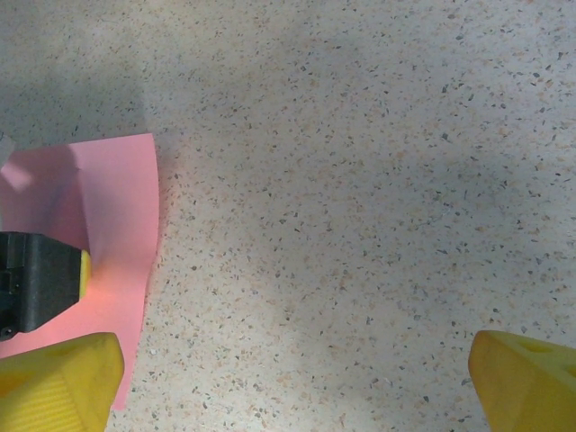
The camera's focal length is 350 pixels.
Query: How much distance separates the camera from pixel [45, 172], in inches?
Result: 11.6 inches
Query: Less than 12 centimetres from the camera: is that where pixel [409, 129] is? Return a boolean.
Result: false
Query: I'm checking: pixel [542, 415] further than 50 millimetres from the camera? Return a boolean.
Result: true
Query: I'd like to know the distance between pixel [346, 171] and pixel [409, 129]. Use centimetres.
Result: 4.6 centimetres
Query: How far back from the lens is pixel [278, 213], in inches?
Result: 9.2 inches
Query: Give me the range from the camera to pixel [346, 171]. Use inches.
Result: 8.8 inches
